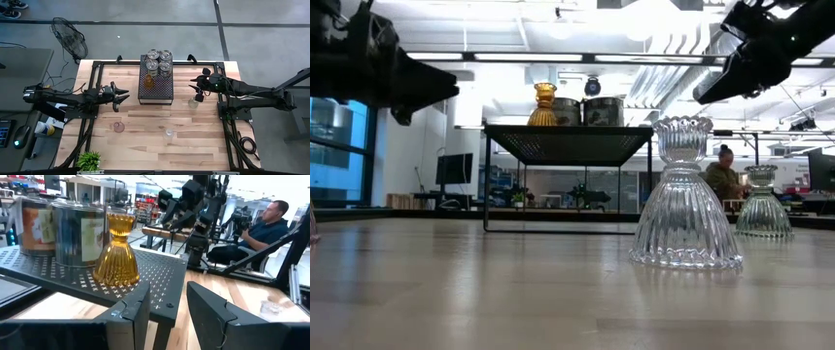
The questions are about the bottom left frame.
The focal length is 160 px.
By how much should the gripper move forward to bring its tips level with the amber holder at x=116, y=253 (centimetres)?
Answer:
roughly 10.9 centimetres
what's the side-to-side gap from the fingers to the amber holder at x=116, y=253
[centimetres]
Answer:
6.4 centimetres left
